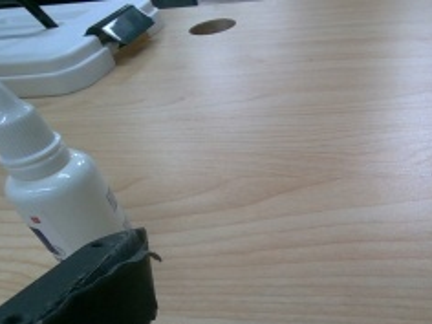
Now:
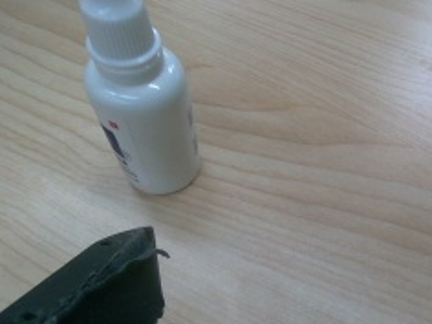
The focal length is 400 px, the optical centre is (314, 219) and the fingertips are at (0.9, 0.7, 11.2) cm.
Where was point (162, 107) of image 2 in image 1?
[74, 190]
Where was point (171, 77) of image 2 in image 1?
[79, 165]
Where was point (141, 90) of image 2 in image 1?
[52, 180]
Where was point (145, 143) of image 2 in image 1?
[70, 231]
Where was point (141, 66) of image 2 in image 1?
[44, 158]
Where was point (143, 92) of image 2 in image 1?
[54, 181]
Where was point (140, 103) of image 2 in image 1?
[53, 191]
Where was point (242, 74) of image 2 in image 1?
[176, 174]
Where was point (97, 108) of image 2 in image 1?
[18, 208]
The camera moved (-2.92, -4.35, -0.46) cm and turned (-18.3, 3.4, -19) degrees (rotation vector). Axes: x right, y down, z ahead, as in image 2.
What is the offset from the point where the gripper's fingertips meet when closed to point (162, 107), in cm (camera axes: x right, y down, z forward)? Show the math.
Match in image 1: (74, 190)
Lens distortion: small
Without the rotation = (74, 190) rotated by (18.3, -3.4, 19) degrees = (59, -45)
Disparity in y = -45 - 107 = -152 px
Pixels from centre = -45 - 219 = -264 px
Depth = (focal length · move down - pixels from centre · move ahead) / disparity = (400 · (-4.35) - (-264) · (-0.46)) / (-152) = (-1740 - 121.44) / (-152) = -1861.44 / (-152) = 12.2 cm
Right of the camera = (x - centre x) · depth / focal length = (162 - 314) · 12.2 / 400 = -4.6 cm
Down from the camera = (y - centre y) · depth / focal length = (107 - 219) · 12.2 / 400 = -3.4 cm
Offset = (right, down, depth) - fingertips = (-4.6, -3.4, 12.2) - (0.9, 0.7, 11.2) = (-5.5, -4.1, 1.0) cm
Would closing now pinch that exact spot? no
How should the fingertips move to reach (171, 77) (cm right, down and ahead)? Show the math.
Match in image 1: (79, 165)
Lens distortion: small
Without the rotation = (79, 165) rotated by (18.3, -3.4, 19) degrees = (70, -75)
Disparity in y = -75 - 77 = -152 px
Pixels from centre = -75 - 219 = -294 px
Depth = (focal length · move down - pixels from centre · move ahead) / disparity = (400 · (-4.35) - (-294) · (-0.46)) / (-152) = (-1740 - 135.24) / (-152) = -1875.24 / (-152) = 12.3 cm
Right of the camera = (x - centre x) · depth / focal length = (171 - 314) · 12.3 / 400 = -4.4 cm
Down from the camera = (y - centre y) · depth / focal length = (77 - 219) · 12.3 / 400 = -4.4 cm
Offset = (right, down, depth) - fingertips = (-4.4, -4.4, 12.3) - (0.9, 0.7, 11.2) = (-5.3, -5.1, 1.1) cm
Would closing now pinch that exact spot? no
